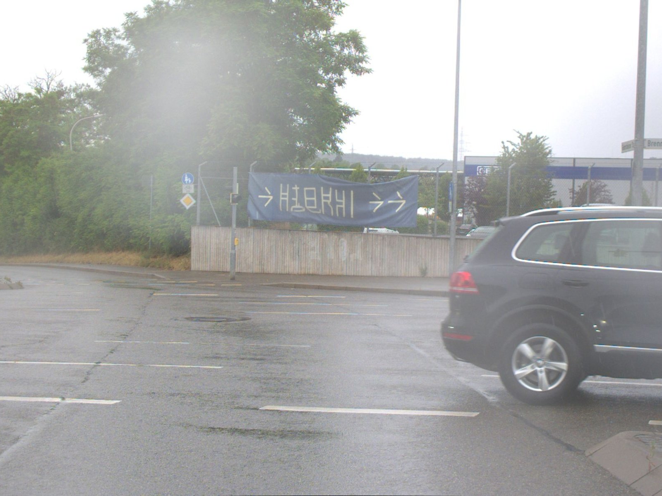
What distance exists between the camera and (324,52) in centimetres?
4954

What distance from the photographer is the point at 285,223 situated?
4919 centimetres

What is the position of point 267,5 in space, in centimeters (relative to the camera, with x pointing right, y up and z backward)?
(-208, 790, -4637)

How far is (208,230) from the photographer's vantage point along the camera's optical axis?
46.9 metres

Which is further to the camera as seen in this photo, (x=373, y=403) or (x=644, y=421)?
(x=373, y=403)

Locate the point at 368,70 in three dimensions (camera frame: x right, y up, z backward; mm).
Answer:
(1335, 6311, -50535)

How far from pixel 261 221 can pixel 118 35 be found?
13620 millimetres

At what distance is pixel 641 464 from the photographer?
8569 millimetres

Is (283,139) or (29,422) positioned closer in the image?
(29,422)

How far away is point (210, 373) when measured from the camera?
48.5 feet

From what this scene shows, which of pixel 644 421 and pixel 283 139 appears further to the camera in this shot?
pixel 283 139

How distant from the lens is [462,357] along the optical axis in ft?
40.8

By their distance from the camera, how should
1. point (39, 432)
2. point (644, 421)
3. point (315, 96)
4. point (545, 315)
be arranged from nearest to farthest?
point (39, 432), point (644, 421), point (545, 315), point (315, 96)

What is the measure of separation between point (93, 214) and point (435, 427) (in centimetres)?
6146

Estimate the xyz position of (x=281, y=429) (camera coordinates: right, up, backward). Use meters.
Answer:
(-0.38, -1.36, -10.68)

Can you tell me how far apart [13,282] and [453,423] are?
26.0 meters

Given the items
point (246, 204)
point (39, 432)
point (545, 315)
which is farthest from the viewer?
point (246, 204)

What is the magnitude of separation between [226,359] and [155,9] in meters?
42.5

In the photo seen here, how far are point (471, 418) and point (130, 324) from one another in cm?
1134

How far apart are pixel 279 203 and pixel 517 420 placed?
33418mm

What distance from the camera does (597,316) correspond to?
12.0 meters

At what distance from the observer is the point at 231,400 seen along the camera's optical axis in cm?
1230

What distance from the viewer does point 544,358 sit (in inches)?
477
